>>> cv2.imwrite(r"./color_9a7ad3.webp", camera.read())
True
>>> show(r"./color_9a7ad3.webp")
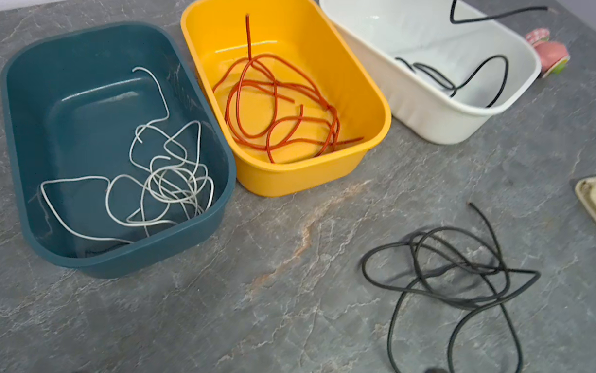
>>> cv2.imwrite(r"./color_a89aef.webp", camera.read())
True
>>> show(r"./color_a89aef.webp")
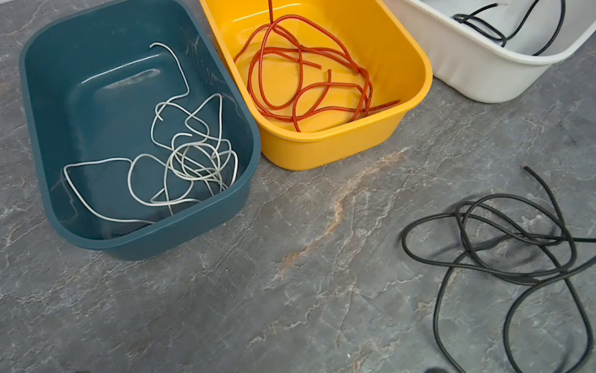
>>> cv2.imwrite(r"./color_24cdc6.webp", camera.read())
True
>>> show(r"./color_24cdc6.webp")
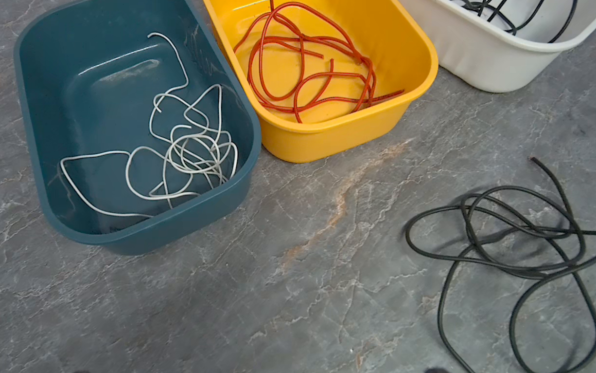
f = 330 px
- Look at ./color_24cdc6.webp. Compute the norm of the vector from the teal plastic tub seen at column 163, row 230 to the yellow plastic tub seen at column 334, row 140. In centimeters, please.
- 15.4 cm.
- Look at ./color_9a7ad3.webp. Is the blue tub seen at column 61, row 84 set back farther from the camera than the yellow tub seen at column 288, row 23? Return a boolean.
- False
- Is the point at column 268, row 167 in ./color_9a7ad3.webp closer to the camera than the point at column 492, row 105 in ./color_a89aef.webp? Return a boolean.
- True
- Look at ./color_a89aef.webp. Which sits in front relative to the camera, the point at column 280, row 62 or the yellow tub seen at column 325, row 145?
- The yellow tub seen at column 325, row 145.
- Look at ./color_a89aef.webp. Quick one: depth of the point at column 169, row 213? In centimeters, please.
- 28.2 cm.
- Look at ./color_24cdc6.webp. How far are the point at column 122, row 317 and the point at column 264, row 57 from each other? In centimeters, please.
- 28.1 cm.
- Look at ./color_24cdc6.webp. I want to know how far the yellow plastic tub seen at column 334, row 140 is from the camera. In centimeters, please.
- 28.4 cm.
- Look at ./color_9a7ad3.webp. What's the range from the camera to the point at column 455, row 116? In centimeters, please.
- 36.7 cm.
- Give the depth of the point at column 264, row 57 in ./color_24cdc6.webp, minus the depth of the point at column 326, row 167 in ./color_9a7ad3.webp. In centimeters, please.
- 5.9 cm.
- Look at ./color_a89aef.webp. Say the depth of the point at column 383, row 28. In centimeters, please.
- 34.2 cm.
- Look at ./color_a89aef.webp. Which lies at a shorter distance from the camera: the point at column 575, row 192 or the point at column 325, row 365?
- The point at column 325, row 365.
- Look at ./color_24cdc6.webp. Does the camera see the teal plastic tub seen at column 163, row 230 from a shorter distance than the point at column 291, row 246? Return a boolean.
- True
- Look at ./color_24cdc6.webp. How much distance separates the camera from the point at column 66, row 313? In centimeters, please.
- 23.2 cm.
